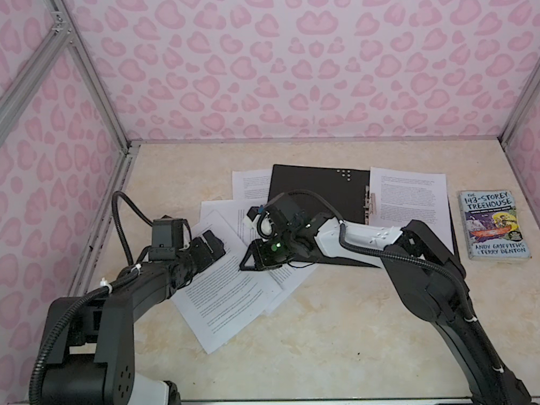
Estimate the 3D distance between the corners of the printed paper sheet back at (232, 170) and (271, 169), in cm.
11.3
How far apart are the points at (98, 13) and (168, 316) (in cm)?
72.6
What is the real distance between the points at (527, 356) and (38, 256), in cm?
107.0
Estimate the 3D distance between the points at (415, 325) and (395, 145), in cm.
54.9
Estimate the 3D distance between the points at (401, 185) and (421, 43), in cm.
38.1
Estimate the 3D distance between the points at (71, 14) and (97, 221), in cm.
53.3
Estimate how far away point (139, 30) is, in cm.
99.3
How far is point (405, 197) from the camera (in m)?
1.091
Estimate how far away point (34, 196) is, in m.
0.878
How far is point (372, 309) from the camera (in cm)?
89.9
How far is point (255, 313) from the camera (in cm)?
89.0
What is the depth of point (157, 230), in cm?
74.5
